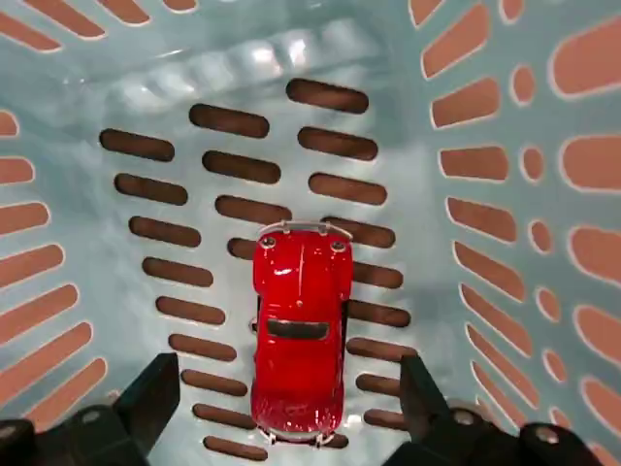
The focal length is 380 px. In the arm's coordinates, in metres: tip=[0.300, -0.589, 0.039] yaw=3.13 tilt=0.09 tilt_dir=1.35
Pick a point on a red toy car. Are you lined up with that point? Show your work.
Red toy car: at (302, 331)
Going straight down, the gripper lands at: (292, 360)
Offset right in the image ≈ 0.005 m
Offset up in the image ≈ 0.013 m
Image right, in the arm's axes = (cos(yaw), sin(yaw)) = (cos(3.13), sin(3.13)) = (-1.000, 0.012)
Image up, in the arm's axes = (-sin(yaw), cos(yaw)) = (-0.012, -1.000)
Move = offset right × image right + offset up × image up = 0.005 × (-1.000, 0.012) + 0.013 × (-0.012, -1.000) = (-0.005, -0.013) m
Target = tip + move = (0.300, -0.589) + (-0.005, -0.013) = (0.295, -0.602) m
Distance to move = √((-0.005)² + (-0.013)²) = 0.014 m
Lined up (within 0.02 m)? 0.014 < 0.02, so yes
